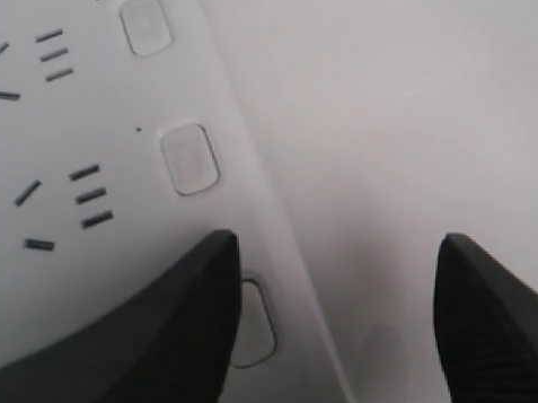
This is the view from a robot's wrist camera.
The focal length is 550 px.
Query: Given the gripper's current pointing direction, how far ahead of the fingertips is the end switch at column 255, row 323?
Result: That'd be 0.9 centimeters.
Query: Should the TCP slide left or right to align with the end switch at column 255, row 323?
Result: Pretty sure it's left.
